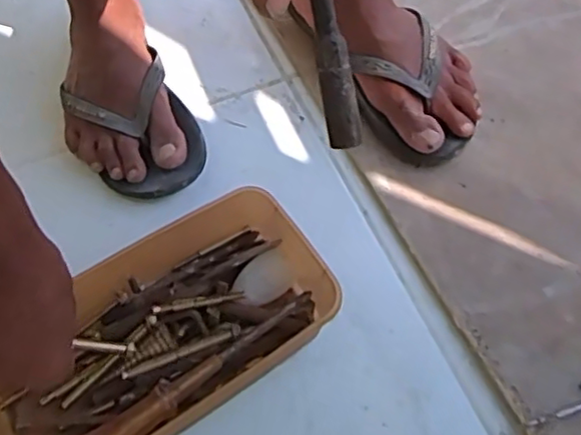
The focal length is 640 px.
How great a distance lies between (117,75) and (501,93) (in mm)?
360

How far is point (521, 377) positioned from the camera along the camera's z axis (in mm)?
511

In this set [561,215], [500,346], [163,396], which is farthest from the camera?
[561,215]

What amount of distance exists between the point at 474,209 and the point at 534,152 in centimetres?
8.4

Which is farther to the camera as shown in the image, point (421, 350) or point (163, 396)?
point (421, 350)

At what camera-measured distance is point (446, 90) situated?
0.59m

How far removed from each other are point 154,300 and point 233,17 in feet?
1.09

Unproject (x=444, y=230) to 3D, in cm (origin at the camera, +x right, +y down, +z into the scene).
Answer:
(12.4, 0.7, 56.6)

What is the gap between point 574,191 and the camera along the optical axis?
1.954 ft

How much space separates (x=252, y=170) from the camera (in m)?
0.59

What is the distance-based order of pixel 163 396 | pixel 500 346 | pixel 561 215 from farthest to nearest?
pixel 561 215 > pixel 500 346 > pixel 163 396

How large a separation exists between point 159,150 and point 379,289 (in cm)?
21.4

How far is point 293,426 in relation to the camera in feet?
1.65

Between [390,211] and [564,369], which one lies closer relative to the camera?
[564,369]

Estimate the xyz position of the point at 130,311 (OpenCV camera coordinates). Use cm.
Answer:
(-12.5, 7.0, 50.3)

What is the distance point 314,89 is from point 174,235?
0.701 ft

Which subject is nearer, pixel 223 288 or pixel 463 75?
pixel 223 288

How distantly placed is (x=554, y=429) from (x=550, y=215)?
0.17 meters

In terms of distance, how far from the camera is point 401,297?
1.791 ft

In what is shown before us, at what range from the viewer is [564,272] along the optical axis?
557mm

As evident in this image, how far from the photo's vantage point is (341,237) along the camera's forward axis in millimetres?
573

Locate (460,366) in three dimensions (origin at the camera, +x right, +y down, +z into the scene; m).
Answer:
(0.123, 0.106, 0.528)

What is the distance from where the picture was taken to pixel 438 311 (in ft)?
1.77
